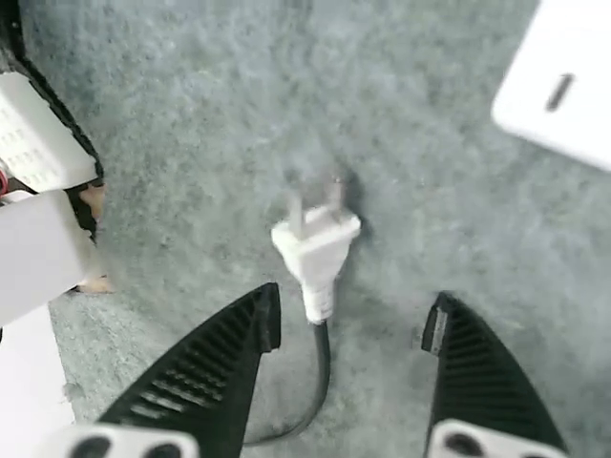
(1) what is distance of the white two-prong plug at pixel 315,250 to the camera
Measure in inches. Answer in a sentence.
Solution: The white two-prong plug at pixel 315,250 sits about 5.0 in away.
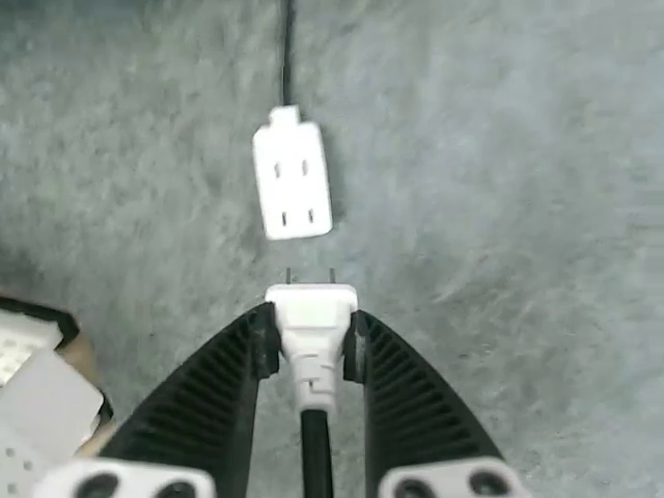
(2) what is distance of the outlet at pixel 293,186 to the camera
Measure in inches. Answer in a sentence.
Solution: The outlet at pixel 293,186 sits about 8.1 in away.
